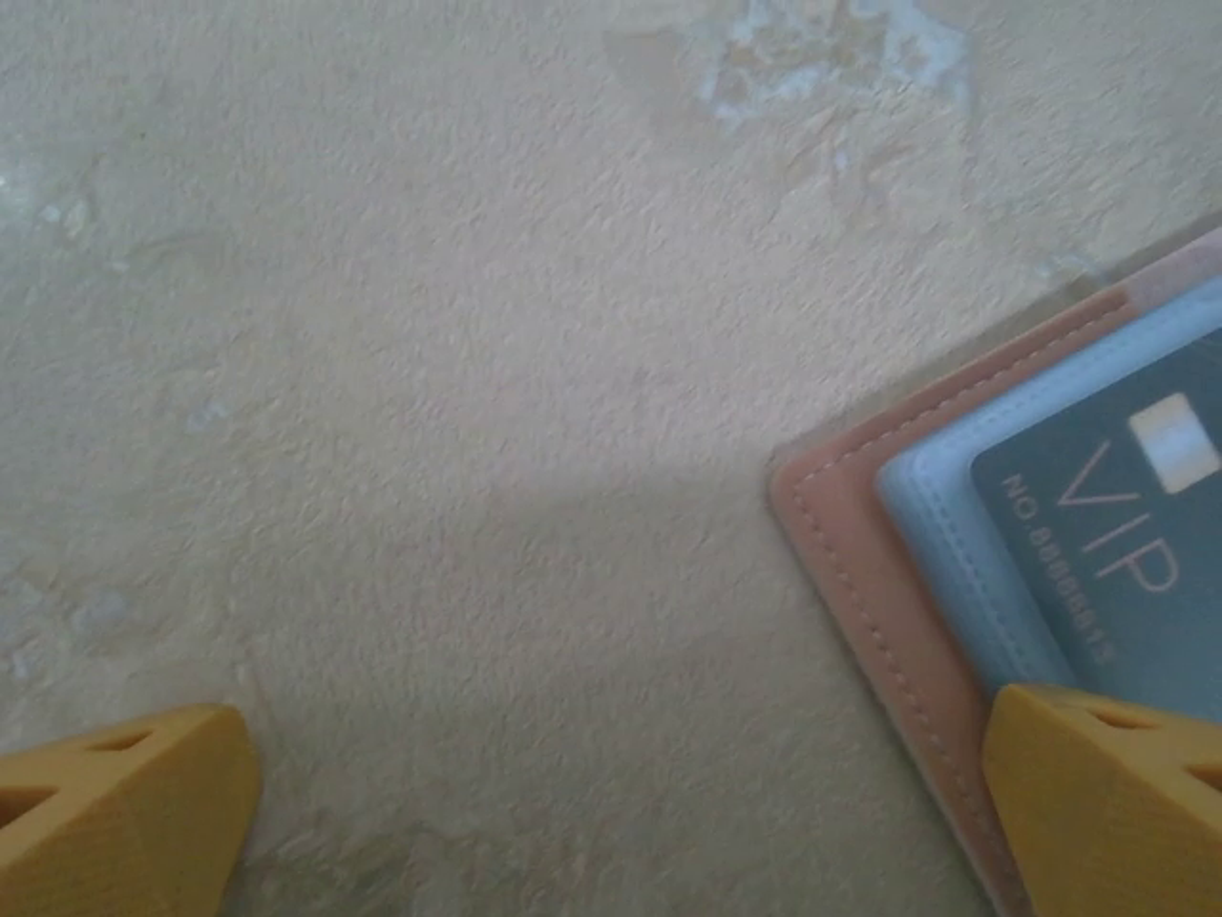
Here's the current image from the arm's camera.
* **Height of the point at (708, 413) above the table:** 0 cm
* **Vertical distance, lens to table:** 10 cm
